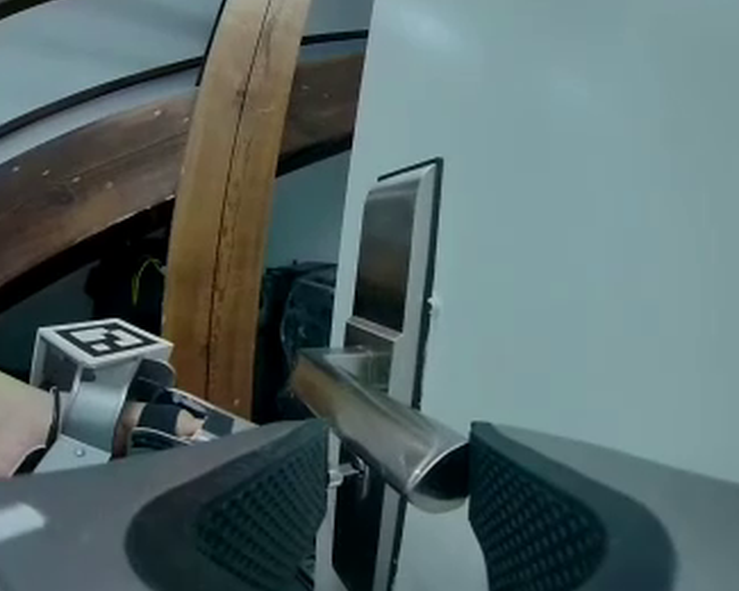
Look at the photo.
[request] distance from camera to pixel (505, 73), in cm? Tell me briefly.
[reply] Somewhere near 15.2 centimeters.
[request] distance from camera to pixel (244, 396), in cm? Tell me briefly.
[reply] Somewhere near 58.6 centimeters.
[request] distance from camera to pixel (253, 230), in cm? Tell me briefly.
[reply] Somewhere near 56.0 centimeters.
